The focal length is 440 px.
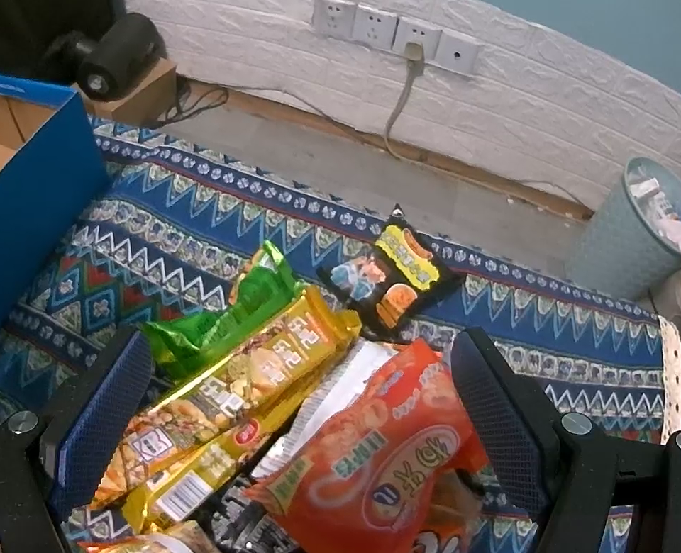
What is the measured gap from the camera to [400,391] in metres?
0.259

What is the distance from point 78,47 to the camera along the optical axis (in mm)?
732

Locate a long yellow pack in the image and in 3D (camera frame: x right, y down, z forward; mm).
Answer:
[244, 392], at (-58, 73, 261)

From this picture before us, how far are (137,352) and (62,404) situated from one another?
27 mm

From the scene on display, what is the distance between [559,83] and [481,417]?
0.845 m

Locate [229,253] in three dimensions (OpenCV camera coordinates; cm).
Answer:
(-9.6, -1.9, 37.3)

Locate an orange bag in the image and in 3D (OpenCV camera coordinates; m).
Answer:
[386,463], at (0.027, 0.107, 0.233)

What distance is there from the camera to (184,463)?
0.802 ft

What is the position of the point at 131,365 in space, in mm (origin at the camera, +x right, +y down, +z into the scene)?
(-49, 22, 94)

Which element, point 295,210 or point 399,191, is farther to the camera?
point 399,191

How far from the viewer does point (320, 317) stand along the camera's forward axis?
11.06 inches

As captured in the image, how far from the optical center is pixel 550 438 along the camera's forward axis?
7.3cm

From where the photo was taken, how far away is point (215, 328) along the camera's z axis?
0.938ft

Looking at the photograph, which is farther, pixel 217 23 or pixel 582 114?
pixel 217 23

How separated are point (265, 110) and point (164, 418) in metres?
0.899

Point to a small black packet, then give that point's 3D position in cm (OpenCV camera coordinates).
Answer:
(389, 282), at (3.8, 0.5, 33.8)

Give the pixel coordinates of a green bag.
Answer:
(230,321)

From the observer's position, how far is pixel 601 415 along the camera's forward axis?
1.133ft

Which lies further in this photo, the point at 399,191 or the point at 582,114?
the point at 399,191

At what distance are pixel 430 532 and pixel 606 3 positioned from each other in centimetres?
81.7

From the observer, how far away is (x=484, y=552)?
285mm
